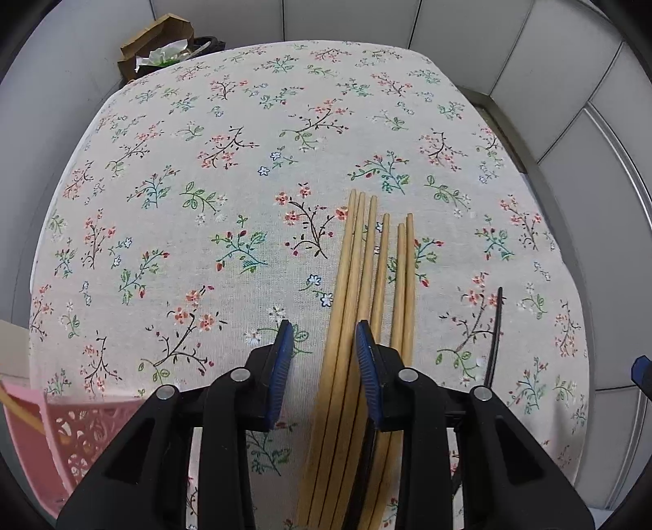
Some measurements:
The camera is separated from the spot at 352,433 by 12.5 cm.
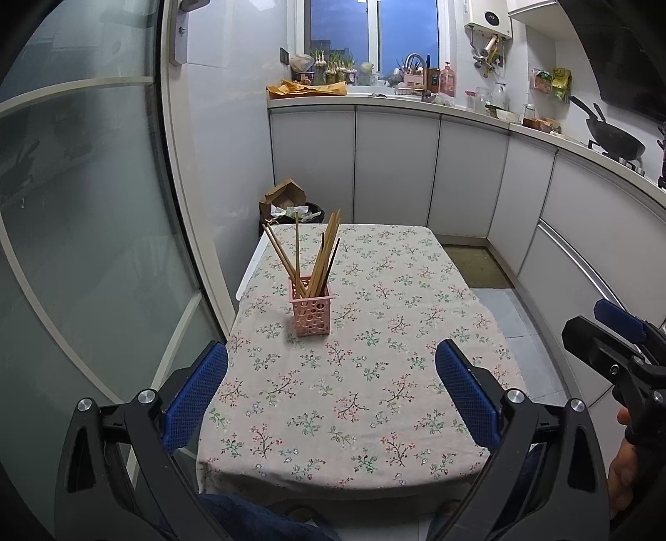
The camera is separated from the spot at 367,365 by 45.1 cm.
